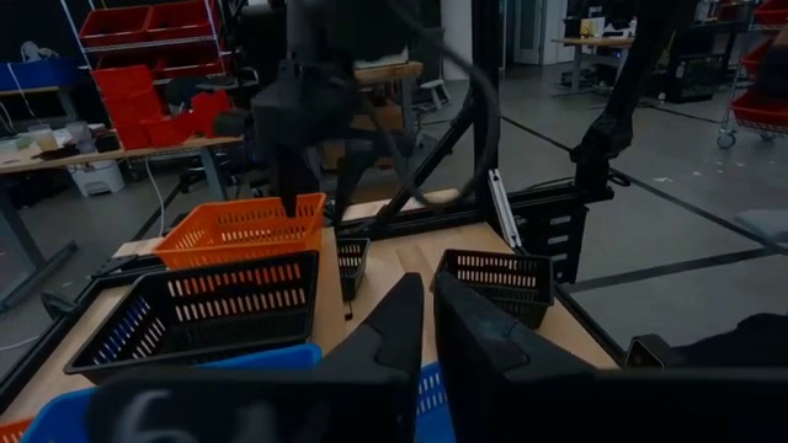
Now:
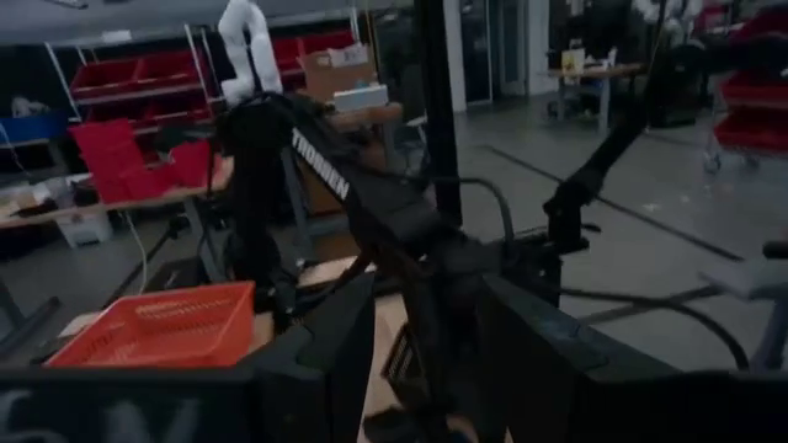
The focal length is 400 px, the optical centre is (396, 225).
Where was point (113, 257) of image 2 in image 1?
[126, 207]
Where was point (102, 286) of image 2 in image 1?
[118, 234]
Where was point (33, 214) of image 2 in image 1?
[55, 158]
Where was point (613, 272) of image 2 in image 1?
[620, 240]
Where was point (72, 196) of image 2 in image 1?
[92, 141]
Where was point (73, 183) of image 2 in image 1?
[91, 130]
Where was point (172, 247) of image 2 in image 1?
[184, 201]
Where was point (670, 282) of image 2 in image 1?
[675, 251]
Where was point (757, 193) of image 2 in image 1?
[769, 171]
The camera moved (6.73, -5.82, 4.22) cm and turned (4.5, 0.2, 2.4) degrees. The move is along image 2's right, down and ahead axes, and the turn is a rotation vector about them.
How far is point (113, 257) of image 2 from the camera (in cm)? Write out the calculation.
Same point in image 1: (126, 207)
Lens distortion: small
With the camera's turn undone = (126, 207) rotated by (-4.5, -0.2, -2.4) degrees = (124, 250)
Parallax in x = 124 - 113 = 11 px
Pixels from centre = 124 - 396 = -272 px
Depth = (focal length * move right - pixels from centre * move ahead) / parallax = (400 * 6.73 - (-272) * 4.22) / 11 = (2692 - (-1147.84)) / 11 = 3839.84 / 11 = 349.1 cm
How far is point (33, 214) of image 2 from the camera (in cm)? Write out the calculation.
Same point in image 1: (55, 158)
Lens distortion: small
With the camera's turn undone = (55, 158) rotated by (-4.5, -0.2, -2.4) degrees = (54, 204)
Parallax in x = 54 - 33 = 21 px
Pixels from centre = 54 - 396 = -342 px
Depth = (focal length * move right - pixels from centre * move ahead) / parallax = (400 * 6.73 - (-342) * 4.22) / 21 = (2692 - (-1443.24)) / 21 = 4135.24 / 21 = 196.9 cm
